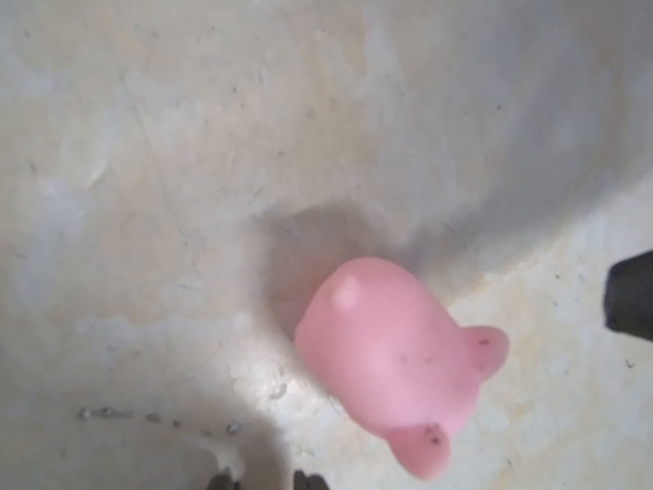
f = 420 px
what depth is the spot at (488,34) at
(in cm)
It's roughly 11.9 cm from the lens.

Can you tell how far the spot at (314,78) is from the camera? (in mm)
93 mm from the camera.

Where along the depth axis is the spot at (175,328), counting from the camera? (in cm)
Its depth is about 8.2 cm.

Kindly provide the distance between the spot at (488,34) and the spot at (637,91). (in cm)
6.6 cm or so.

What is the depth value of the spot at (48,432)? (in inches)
About 2.8 in from the camera.

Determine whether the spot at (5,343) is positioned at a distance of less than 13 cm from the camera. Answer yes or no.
yes

